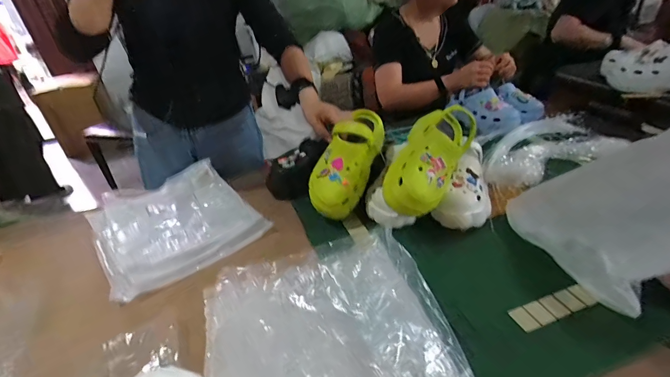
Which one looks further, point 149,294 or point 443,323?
point 149,294

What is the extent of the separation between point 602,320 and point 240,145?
973 millimetres

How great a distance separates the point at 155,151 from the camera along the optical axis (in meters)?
0.99

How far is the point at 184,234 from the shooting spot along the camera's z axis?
76.8cm

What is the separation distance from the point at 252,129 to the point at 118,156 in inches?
76.18

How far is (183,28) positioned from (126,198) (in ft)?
1.59

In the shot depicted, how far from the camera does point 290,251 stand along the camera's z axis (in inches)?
29.37

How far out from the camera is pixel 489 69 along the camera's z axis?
3.905 ft

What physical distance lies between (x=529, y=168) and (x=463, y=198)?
294 mm

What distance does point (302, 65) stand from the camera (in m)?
0.89

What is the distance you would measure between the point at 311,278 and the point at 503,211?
487 millimetres

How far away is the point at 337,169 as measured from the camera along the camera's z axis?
73.7 cm

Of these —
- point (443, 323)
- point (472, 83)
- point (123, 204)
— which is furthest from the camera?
point (472, 83)

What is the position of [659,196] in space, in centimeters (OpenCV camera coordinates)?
(75.7, 1.9, 80.1)

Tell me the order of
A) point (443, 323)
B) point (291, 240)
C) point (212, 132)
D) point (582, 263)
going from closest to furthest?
point (443, 323)
point (582, 263)
point (291, 240)
point (212, 132)

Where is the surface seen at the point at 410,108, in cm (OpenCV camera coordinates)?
(30.1, -31.9, 136.7)

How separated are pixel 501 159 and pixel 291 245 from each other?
0.57 meters

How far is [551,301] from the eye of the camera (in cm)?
58.3

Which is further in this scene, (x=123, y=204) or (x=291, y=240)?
(x=123, y=204)

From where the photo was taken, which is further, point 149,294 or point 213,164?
point 213,164

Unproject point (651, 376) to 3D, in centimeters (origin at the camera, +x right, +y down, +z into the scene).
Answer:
(47.3, 28.0, 51.3)

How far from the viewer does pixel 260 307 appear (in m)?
0.59

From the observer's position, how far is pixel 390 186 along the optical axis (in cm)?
66.4
